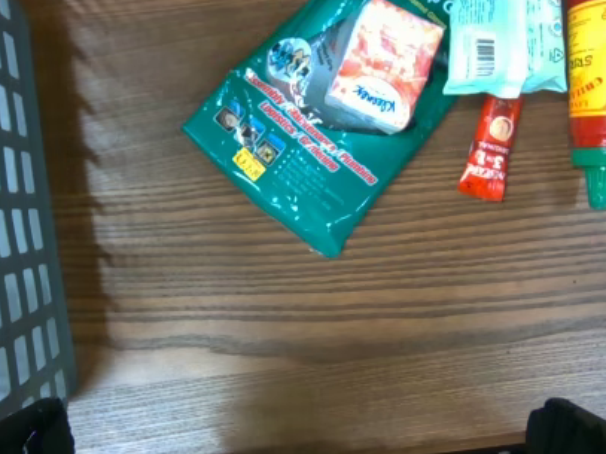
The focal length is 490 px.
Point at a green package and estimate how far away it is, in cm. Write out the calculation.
Position in the image: (320, 116)
Opposite edges: (274, 35), (420, 147)
Size in the image = √((420 - 274)² + (147 - 35)²) = 184 px
True size ≈ 12.6 cm
Distance = focal length × true size / size in the image = 490 × 12.6 / 184 = 33.6 cm
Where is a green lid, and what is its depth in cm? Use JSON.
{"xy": [600, 161], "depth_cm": 32.3}
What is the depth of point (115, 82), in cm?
34.8
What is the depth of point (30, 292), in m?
0.290
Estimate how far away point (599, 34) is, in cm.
30.3
